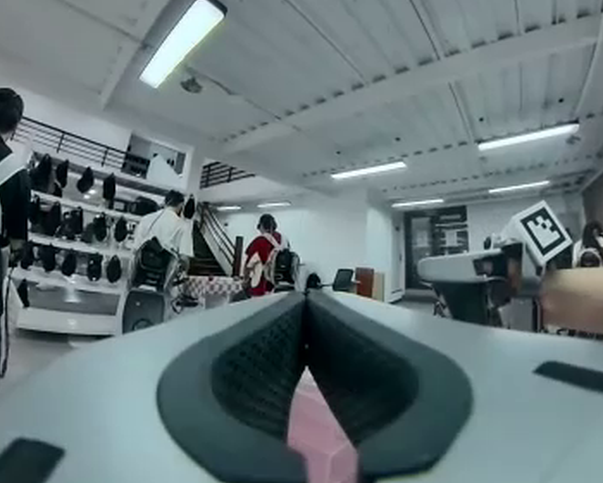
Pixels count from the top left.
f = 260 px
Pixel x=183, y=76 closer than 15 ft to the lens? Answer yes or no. yes
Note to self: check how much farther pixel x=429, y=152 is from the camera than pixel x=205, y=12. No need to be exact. 9 ft
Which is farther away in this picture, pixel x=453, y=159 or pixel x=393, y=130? pixel x=453, y=159
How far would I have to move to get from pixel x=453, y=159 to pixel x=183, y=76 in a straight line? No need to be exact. 13 ft
